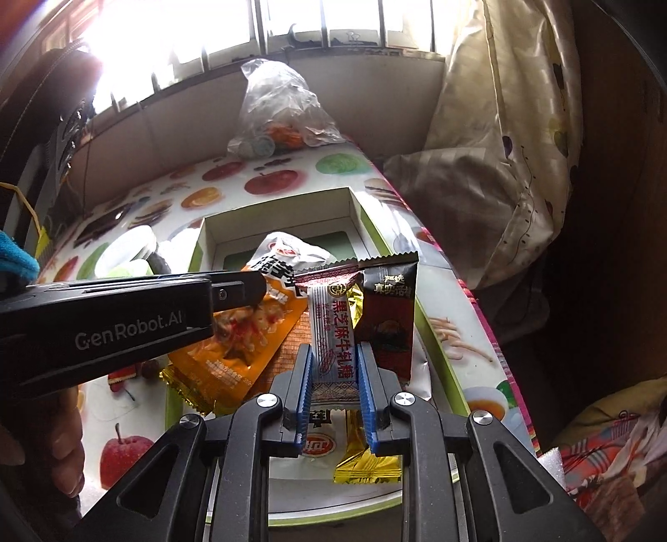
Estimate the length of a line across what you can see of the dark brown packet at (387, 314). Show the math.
Real span ≈ 2.5 cm
Opposite edges: (362, 314), (413, 316)
Span in pixels = √((413 − 362)² + (316 − 314)²) = 51 px
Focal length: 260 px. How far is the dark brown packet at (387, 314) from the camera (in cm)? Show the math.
Distance from the camera = focal length × real span ÷ span in pixels = 260 × 2.5 ÷ 51 = 12.7 cm
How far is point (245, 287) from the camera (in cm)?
13.0
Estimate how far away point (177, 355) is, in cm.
11.5
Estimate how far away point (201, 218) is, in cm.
30.3
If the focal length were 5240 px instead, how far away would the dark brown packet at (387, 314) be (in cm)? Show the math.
Distance from the camera = focal length × real span ÷ span in pixels = 5240 × 2.5 ÷ 51 = 256.9 cm
